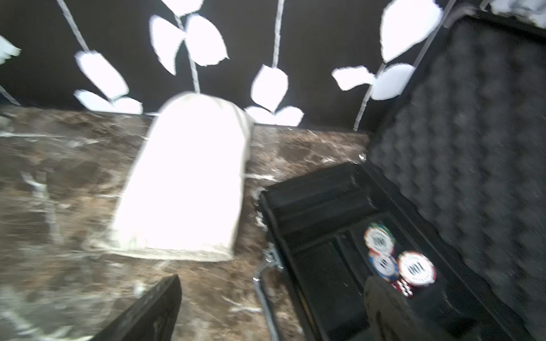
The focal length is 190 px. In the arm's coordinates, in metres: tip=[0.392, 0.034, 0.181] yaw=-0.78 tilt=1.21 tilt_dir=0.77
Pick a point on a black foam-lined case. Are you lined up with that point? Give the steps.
Black foam-lined case: at (479, 132)
Spot straight below the gripper: (263, 328)
Gap right in the picture ≈ 0.234 m
Gap up in the picture ≈ 0.153 m
Picture right, in the arm's axes = (cos(yaw), sin(yaw)) = (cos(-0.78), sin(-0.78)) = (0.711, -0.703)
Picture up, in the arm's axes = (-sin(yaw), cos(yaw)) = (0.703, 0.711)
Move = gap right * picture right + gap up * picture up = 0.234 * (0.711, -0.703) + 0.153 * (0.703, 0.711) = (0.274, -0.056) m
Target = tip + move = (0.392, 0.034) + (0.274, -0.056) = (0.666, -0.022) m
Distance to move = sqrt(0.274^2 + (-0.056)^2) = 0.280 m
Lined up (within 0.02 m)? 0.280 >= 0.02, so no
